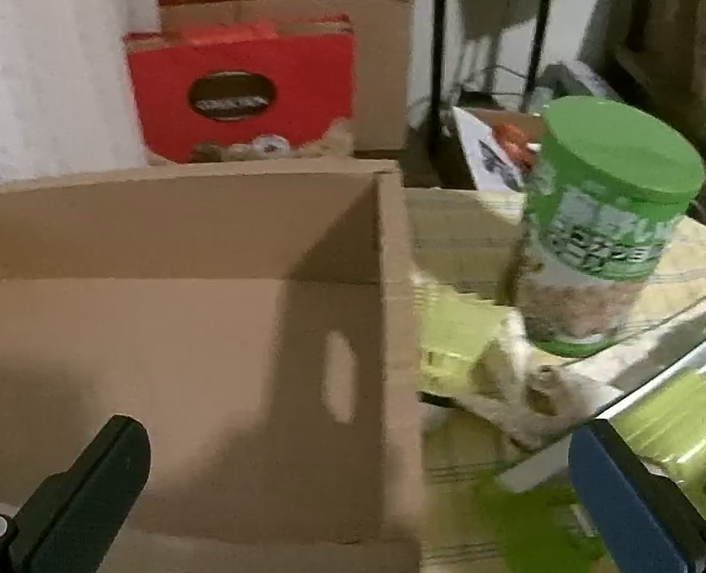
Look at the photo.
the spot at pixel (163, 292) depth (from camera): 348mm
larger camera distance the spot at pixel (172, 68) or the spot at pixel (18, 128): the spot at pixel (172, 68)
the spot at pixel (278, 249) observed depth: 339mm
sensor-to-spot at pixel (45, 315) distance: 331mm
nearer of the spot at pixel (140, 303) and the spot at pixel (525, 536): the spot at pixel (525, 536)
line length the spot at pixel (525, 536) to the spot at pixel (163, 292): 288mm
